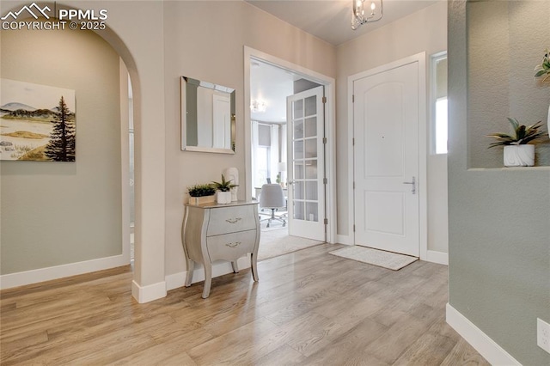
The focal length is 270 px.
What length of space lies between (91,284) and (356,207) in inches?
132

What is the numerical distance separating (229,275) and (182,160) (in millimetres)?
1295

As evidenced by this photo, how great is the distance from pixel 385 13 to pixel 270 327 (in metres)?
3.75

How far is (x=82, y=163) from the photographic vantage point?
3051 millimetres

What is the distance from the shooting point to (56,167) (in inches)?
113

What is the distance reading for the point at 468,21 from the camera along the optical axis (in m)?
1.75

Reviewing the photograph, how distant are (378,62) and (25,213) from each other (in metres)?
4.48

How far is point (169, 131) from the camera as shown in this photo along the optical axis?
2.55 m

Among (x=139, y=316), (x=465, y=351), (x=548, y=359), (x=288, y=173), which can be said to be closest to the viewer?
(x=548, y=359)

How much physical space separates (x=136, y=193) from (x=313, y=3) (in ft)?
9.33

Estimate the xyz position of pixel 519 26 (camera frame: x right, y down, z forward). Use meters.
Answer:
(1.52, -0.97, 1.71)

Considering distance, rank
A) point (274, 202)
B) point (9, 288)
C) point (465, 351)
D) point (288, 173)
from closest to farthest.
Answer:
point (465, 351) → point (9, 288) → point (288, 173) → point (274, 202)

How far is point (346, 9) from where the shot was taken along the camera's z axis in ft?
10.8

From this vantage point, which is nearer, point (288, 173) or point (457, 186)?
point (457, 186)

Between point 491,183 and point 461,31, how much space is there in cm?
101

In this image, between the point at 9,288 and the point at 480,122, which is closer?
the point at 480,122

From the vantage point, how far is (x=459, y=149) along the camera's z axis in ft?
5.90

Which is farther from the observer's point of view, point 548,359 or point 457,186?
point 457,186

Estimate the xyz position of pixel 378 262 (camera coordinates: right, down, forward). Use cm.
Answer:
(124, 95, 328)

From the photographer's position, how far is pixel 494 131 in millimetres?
1746

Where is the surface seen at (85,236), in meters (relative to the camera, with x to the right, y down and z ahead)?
(-2.11, 0.60, 3.06)

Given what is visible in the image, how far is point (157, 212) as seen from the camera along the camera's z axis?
2375mm

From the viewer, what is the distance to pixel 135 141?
91.5 inches
